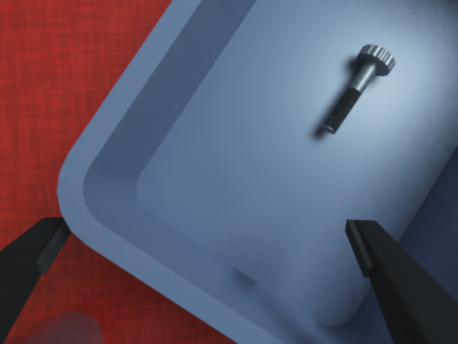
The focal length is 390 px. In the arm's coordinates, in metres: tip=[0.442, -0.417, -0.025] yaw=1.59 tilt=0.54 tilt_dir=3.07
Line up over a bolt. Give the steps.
Bolt: at (371, 66)
Going straight down, the gripper lands at: (210, 212)
Offset right in the image ≈ 0.082 m
Offset up in the image ≈ 0.076 m
Image right, in the arm's axes = (cos(yaw), sin(yaw)) = (cos(1.59), sin(1.59)) = (-0.019, 1.000)
Image up, in the arm's axes = (-sin(yaw), cos(yaw)) = (-1.000, -0.019)
Move = offset right * image right + offset up * image up = 0.082 * (-0.019, 1.000) + 0.076 * (-1.000, -0.019) = (-0.078, 0.081) m
Goal = tip + move = (0.442, -0.417) + (-0.078, 0.081) = (0.364, -0.336) m
Length of the move = sqrt((-0.078)^2 + 0.081^2) = 0.112 m
Lined up before the move (within 0.02 m)? 0.112 >= 0.02, so no
